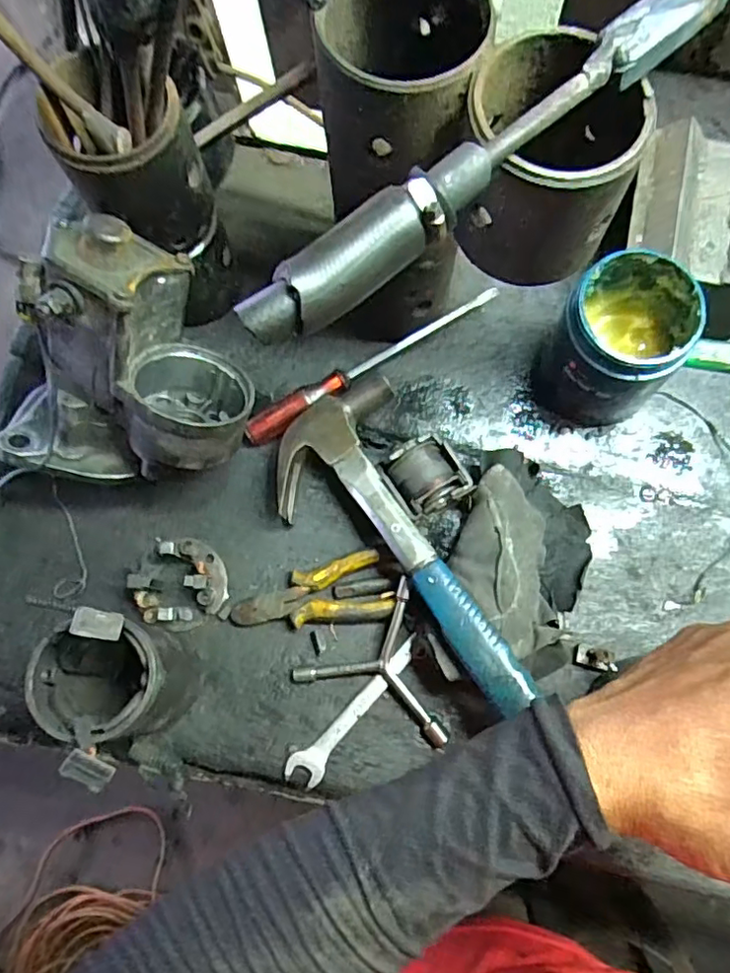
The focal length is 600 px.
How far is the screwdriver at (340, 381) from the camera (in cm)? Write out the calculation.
Edge pixels: (248, 445), (497, 288)
Physical size across the view ≈ 24.0 cm
Size in the image = sqrt((497 - 248)^2 + (445 - 288)^2) = 294 px
Depth = focal length * physical size / size in the image = 600 * 24.0 / 294 = 49.0 cm
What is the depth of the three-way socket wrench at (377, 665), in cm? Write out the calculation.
Edge pixels: (401, 576), (442, 748)
Physical size across the view ≈ 13.4 cm
Size in the image = sqrt((442 - 401)^2 + (748 - 576)^2) = 177 px
Depth = focal length * physical size / size in the image = 600 * 13.4 / 177 = 45.4 cm
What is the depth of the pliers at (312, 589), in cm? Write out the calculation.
Edge pixels: (229, 612), (394, 597)
Physical size across the view ≈ 12.9 cm
Size in the image = sqrt((394 - 229)^2 + (612 - 597)^2) = 166 px
Depth = focal length * physical size / size in the image = 600 * 12.9 / 166 = 46.6 cm
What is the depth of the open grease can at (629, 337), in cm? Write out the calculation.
Edge pixels: (668, 258), (572, 424)
Physical size across the view ≈ 14.3 cm
Size in the image = sqrt((668 - 572)^2 + (424 - 258)^2) = 192 px
Depth = focal length * physical size / size in the image = 600 * 14.3 / 192 = 44.7 cm
